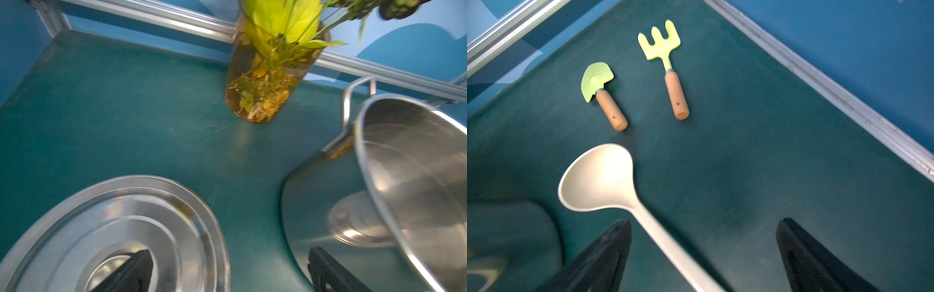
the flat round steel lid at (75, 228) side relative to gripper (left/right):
left
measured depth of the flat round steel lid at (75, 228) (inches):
7.8
